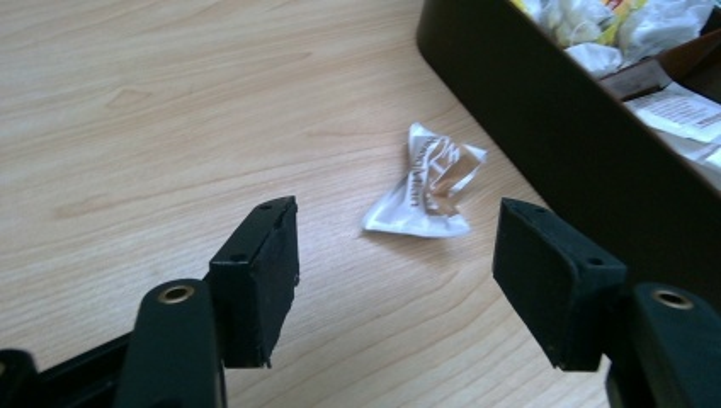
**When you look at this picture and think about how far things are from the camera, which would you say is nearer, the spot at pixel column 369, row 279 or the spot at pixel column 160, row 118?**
the spot at pixel column 369, row 279

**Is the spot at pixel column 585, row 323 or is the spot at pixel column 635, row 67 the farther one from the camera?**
the spot at pixel column 635, row 67

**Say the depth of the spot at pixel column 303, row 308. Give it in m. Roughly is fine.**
0.15 m

